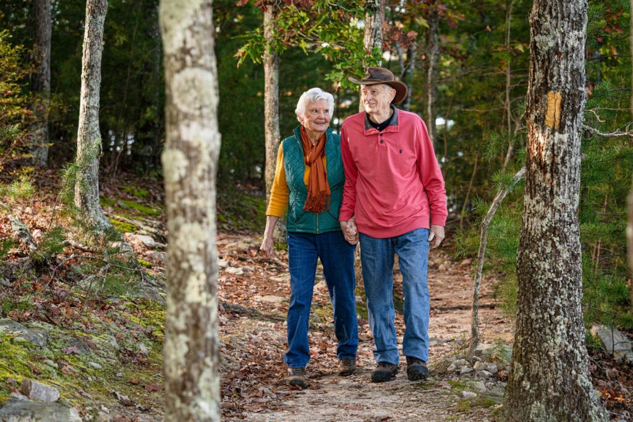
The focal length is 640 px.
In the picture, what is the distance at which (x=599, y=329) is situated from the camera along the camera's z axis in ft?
24.6

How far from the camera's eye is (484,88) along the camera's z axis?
15.0m

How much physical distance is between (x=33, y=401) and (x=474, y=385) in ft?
10.7

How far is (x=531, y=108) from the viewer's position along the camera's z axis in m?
4.25

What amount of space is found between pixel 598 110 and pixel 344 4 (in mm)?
3626

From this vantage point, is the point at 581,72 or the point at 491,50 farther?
the point at 491,50

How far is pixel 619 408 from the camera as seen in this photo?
5691mm

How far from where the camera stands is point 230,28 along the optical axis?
692 inches

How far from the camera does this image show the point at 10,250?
20.9 ft

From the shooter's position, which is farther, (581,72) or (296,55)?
(296,55)

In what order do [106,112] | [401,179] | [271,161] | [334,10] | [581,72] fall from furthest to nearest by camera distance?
[106,112]
[271,161]
[334,10]
[401,179]
[581,72]

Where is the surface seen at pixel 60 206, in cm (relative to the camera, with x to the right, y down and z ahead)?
(-263, -5, 651)

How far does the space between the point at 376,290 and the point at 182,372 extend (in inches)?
116

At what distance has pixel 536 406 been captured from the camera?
4152 millimetres

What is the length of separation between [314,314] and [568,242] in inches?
170

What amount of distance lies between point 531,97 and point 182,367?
9.73 feet

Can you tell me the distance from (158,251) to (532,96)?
5931mm

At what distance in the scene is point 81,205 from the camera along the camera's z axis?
7.66 meters

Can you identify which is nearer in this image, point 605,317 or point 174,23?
point 174,23

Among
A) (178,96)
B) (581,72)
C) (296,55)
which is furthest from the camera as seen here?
(296,55)

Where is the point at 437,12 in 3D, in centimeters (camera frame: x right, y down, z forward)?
(253, -415, 1327)

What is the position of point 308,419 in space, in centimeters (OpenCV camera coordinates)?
(-5, 147, 449)

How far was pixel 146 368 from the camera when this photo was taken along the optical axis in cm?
524
